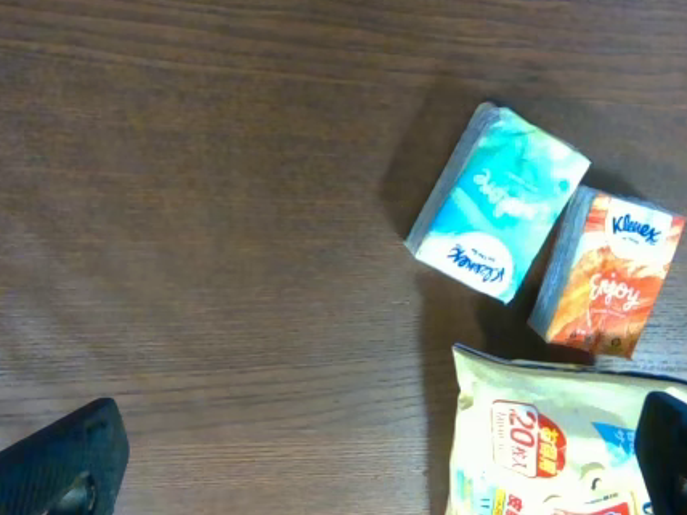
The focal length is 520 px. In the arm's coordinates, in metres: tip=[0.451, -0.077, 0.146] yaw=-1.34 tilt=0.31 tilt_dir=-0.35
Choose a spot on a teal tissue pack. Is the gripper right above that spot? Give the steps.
Teal tissue pack: pixel (514, 172)
Where the gripper would land: (327, 247)
Gap right in the picture ≈ 0.078 m
Gap up in the picture ≈ 0.036 m
Picture right, in the arm's axes = (cos(yaw), sin(yaw)) = (cos(-1.34), sin(-1.34)) = (0.229, -0.973)
Picture up, in the arm's axes = (-sin(yaw), cos(yaw)) = (0.973, 0.229)
Move = gap right * picture right + gap up * picture up = 0.078 * (0.229, -0.973) + 0.036 * (0.973, 0.229) = (0.053, -0.068) m
New position = tip + move = (0.451, -0.077) + (0.053, -0.068) = (0.504, -0.145) m
Distance to move = sqrt(0.053^2 + (-0.068)^2) = 0.086 m
Lined up (within 0.02 m)? 0.086 >= 0.02, so no
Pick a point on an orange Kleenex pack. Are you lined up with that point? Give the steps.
Orange Kleenex pack: pixel (620, 233)
Where the gripper would land: (327, 247)
Gap right in the picture ≈ 0.130 m
Gap up in the picture ≈ 0.008 m
Picture right, in the arm's axes = (cos(yaw), sin(yaw)) = (cos(-1.34), sin(-1.34)) = (0.229, -0.973)
Picture up, in the arm's axes = (-sin(yaw), cos(yaw)) = (0.973, 0.229)
Move = gap right * picture right + gap up * picture up = 0.130 * (0.229, -0.973) + 0.008 * (0.973, 0.229) = (0.038, -0.125) m
New position = tip + move = (0.451, -0.077) + (0.038, -0.125) = (0.489, -0.202) m
Distance to move = sqrt(0.038^2 + (-0.125)^2) = 0.131 m
Lined up (within 0.02 m)? 0.131 >= 0.02, so no
